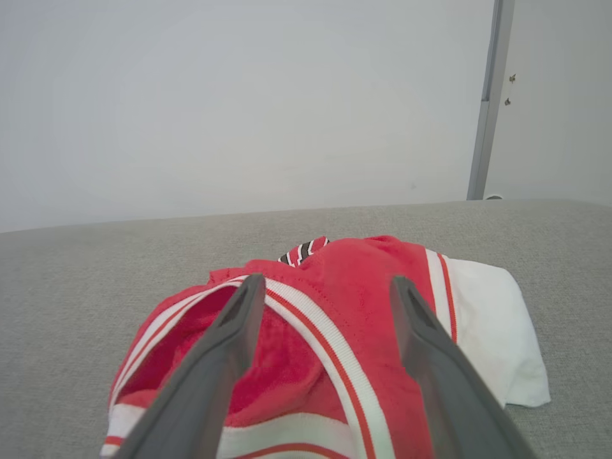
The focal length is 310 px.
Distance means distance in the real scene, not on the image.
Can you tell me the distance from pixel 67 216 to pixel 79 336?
499mm

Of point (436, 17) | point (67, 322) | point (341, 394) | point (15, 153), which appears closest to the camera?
point (341, 394)

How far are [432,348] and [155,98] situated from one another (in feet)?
1.923

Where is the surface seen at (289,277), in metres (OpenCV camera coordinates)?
(-0.009, 0.026, 0.171)

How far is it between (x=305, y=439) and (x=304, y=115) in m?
0.471

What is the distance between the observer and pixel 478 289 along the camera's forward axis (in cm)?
18.7

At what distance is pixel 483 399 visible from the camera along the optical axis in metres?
0.059

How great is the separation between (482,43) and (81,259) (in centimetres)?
61.6

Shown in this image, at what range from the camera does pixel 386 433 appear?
0.418ft

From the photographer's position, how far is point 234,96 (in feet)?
1.681

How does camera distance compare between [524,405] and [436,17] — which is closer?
[524,405]

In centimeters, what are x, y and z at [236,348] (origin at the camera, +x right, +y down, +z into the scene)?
(-1.8, 3.1, 8.4)

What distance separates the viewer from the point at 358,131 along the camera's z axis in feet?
1.711

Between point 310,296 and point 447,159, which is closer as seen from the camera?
point 310,296

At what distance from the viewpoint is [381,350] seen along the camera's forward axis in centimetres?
14.8

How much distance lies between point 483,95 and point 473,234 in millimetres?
306

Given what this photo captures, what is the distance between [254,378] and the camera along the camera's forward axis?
152 millimetres

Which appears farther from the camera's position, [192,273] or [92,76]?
[92,76]

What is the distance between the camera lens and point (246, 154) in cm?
56.3

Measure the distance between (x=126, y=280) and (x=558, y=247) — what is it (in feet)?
1.386

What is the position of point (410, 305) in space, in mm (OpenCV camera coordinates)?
(29, 21, 86)

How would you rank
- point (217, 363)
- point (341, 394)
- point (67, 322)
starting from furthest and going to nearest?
point (67, 322) > point (341, 394) > point (217, 363)

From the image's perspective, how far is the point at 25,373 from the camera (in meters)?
0.250
